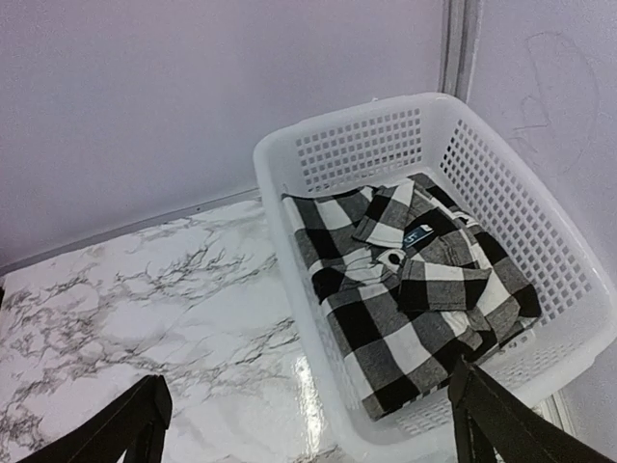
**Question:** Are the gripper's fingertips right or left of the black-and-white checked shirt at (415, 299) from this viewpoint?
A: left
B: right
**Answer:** A

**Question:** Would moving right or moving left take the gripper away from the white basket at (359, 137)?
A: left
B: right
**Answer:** A

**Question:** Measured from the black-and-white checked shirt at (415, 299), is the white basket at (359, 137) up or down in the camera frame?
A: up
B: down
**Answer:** A

